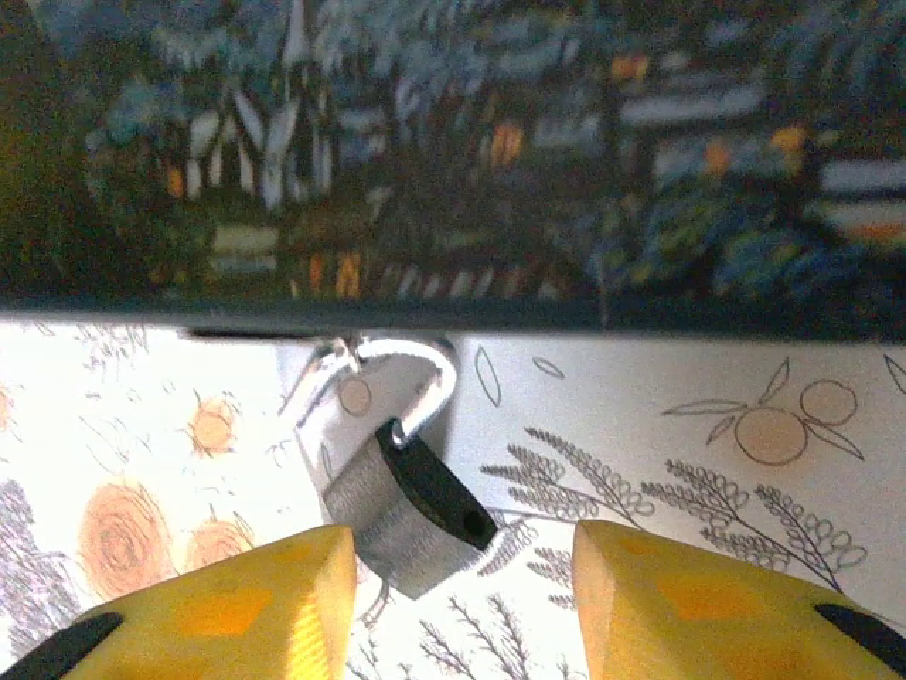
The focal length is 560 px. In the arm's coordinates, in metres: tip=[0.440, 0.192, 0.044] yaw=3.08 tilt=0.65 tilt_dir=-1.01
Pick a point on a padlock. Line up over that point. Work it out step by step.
Padlock: pixel (416, 520)
Going straight down, the gripper lands at: (515, 512)
Gap right in the picture ~ -0.016 m
Gap up in the picture ~ 0.001 m
Picture right, in the arm's axes = (cos(yaw), sin(yaw)) = (cos(3.08), sin(3.08)) = (-0.998, 0.062)
Picture up, in the arm's axes = (-sin(yaw), cos(yaw)) = (-0.062, -0.998)
Move = gap right * picture right + gap up * picture up = -0.016 * (-0.998, 0.062) + 0.001 * (-0.062, -0.998) = (0.016, -0.002) m
New position = tip + move = (0.440, 0.192) + (0.016, -0.002) = (0.456, 0.190) m
Length of the move = sqrt(0.016**2 + (-0.002)**2) = 0.016 m
Lined up before the move (within 0.02 m)? 0.016 < 0.02, so yes
